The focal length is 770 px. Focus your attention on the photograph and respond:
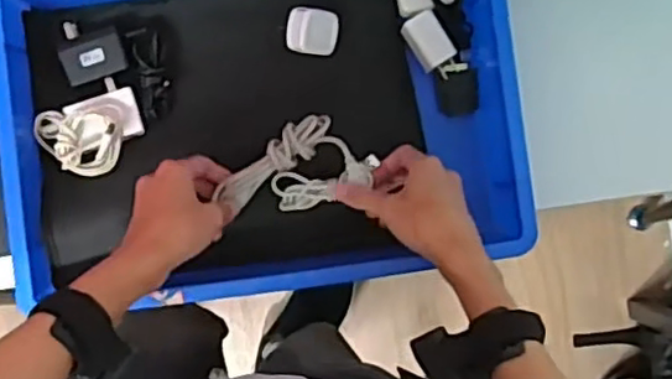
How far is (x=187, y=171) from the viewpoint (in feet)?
2.00

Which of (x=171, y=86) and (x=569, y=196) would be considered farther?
(x=569, y=196)

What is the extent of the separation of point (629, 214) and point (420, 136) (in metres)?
0.89

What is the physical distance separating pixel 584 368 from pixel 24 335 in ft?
4.08

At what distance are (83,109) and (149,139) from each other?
6.4 cm

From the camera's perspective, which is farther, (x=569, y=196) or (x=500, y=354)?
(x=569, y=196)

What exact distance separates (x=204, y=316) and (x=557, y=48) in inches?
22.87

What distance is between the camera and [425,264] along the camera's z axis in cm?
62.0

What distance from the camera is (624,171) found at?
2.496ft

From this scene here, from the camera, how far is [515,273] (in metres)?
1.46

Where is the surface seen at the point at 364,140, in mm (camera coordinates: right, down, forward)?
(27, -47, 733)

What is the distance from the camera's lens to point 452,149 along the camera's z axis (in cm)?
71.2

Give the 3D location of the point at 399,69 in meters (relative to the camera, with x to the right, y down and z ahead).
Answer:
(0.059, -0.112, 0.715)

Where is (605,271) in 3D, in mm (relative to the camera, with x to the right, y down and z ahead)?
(511, 155, 1456)

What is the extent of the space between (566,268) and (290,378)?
38.28 inches

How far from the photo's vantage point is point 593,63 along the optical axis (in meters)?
0.76

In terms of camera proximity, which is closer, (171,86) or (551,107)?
(171,86)

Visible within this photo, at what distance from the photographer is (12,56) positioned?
644 mm

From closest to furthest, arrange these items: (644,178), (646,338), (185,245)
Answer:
(185,245) < (644,178) < (646,338)

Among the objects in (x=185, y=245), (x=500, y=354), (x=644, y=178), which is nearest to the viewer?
(x=500, y=354)

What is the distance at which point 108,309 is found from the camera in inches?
20.52

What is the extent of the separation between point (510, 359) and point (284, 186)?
27.0 cm

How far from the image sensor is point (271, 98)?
727 millimetres
